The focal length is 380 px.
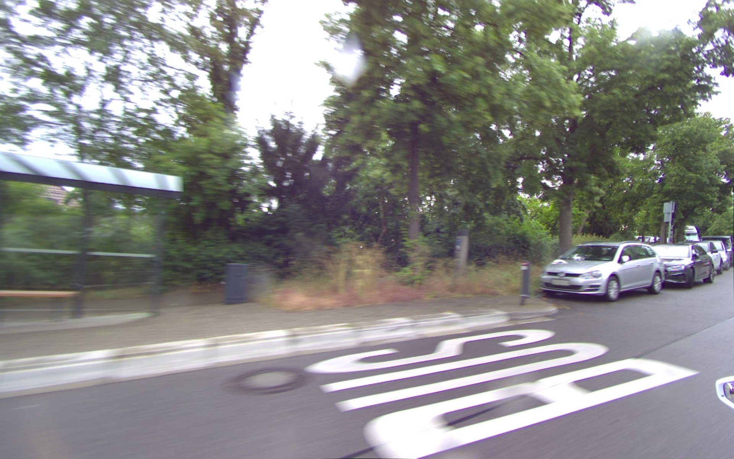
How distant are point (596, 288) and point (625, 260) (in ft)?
5.37

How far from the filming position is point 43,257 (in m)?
9.34

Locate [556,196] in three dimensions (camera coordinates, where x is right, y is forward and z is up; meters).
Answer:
(6.44, 12.97, 1.19)

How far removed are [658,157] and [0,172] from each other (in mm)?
31694

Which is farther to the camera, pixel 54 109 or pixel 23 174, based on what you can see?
pixel 54 109

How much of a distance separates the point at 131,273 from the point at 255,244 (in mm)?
3375

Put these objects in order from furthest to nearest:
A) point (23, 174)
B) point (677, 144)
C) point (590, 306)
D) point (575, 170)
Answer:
point (677, 144) → point (575, 170) → point (590, 306) → point (23, 174)

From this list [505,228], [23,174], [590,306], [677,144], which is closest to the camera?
[23,174]

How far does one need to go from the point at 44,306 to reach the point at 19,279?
1.80 metres

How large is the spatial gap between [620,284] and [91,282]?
14.6m

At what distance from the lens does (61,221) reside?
32.2 feet

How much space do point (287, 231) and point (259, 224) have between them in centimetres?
93

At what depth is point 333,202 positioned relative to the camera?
1305cm

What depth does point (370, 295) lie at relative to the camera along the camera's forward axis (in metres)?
8.13

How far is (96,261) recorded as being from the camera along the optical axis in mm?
9916

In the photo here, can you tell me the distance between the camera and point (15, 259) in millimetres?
8432

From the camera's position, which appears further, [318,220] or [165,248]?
[318,220]

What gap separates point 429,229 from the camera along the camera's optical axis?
16.8 meters

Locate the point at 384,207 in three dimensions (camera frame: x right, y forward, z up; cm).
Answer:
(69, 1773, 112)

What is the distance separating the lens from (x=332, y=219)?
535 inches

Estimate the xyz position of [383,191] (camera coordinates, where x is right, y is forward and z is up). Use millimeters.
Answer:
(641, 18134, 1870)

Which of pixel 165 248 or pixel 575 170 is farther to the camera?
pixel 575 170

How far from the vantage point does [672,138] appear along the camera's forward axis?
22.9 metres
